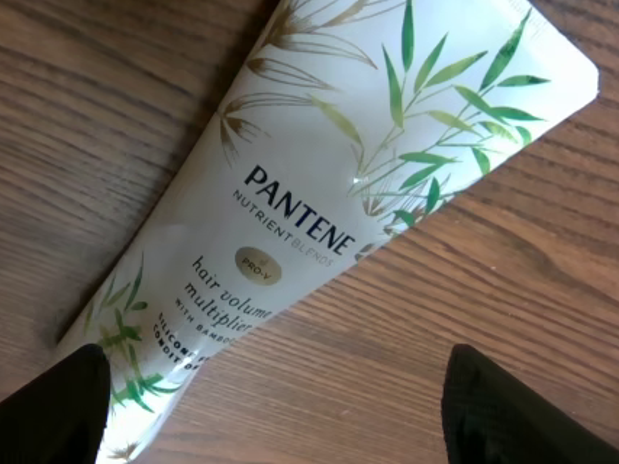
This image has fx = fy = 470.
Determine whether the white Pantene tube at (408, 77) is within 40mm of the end-effector fingertips.
=> No.
